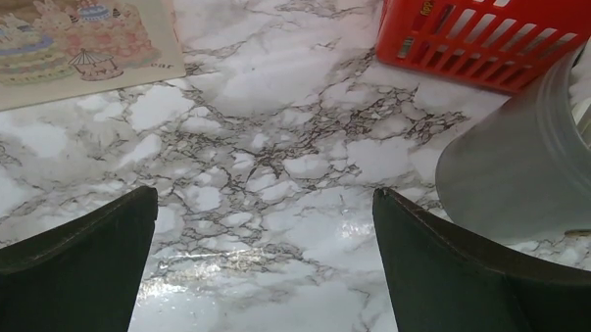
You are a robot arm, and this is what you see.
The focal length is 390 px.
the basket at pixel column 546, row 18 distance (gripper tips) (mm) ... 263
